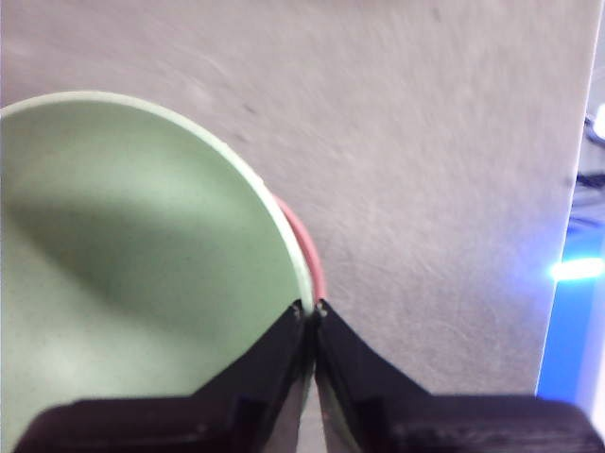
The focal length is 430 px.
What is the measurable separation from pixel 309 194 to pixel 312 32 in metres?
0.134

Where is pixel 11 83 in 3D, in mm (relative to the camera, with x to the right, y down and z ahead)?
(-246, -119, 355)

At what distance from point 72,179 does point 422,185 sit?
253 millimetres

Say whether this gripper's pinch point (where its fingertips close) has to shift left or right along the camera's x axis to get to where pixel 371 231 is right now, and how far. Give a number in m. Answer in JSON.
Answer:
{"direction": "right", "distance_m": 0.048}

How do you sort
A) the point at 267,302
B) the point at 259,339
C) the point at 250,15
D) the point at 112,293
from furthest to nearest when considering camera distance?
the point at 250,15
the point at 112,293
the point at 267,302
the point at 259,339

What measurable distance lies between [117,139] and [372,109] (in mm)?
239

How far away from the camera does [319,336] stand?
0.106 m

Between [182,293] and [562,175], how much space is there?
0.307 metres

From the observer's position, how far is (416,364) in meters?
0.327

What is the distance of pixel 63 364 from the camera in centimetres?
17.2

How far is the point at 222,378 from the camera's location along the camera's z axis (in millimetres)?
85

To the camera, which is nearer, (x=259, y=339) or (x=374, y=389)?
(x=374, y=389)

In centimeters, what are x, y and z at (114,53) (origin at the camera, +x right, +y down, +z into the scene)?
(-16.0, -14.3, 35.4)

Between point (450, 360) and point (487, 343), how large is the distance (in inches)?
1.22

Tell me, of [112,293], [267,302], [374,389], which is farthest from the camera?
[112,293]

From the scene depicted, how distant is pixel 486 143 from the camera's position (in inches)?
13.44

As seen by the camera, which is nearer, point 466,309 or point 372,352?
point 372,352

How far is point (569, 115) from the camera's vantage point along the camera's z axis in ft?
1.122

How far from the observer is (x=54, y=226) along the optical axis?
168mm

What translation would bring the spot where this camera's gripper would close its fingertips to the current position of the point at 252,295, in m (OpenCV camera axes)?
(-0.022, -0.004, 0.035)

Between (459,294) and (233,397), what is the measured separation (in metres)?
0.303

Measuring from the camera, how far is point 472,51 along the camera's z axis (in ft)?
1.142

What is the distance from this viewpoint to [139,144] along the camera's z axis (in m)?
0.148

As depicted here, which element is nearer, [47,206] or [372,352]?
[372,352]

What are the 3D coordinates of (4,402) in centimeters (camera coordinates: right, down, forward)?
(-11.7, 6.7, 16.3)

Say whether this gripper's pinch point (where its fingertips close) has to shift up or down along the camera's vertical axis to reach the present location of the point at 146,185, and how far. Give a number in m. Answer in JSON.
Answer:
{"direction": "up", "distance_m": 0.045}

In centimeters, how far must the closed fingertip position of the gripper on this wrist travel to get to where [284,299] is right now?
2.7
